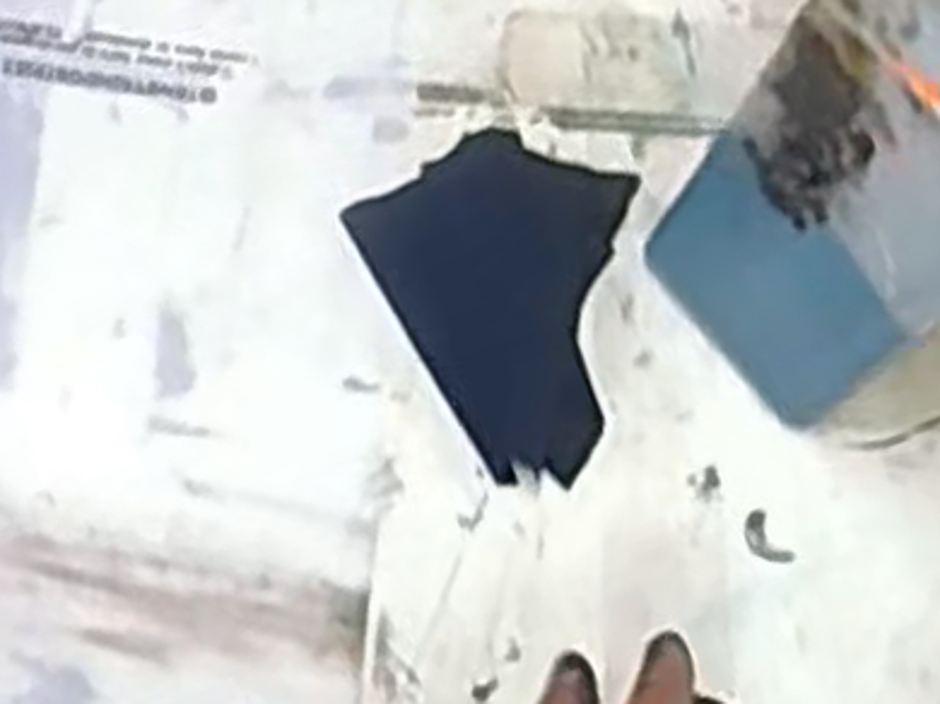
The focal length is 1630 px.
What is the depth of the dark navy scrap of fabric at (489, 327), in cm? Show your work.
Edge pixels: (498, 127), (498, 484)
Real size ≈ 13.9 cm
Size in the image = 484 − 127 = 357 px
Depth = focal length × real size / size in the image = 1630 × 13.9 / 357 = 63.5 cm
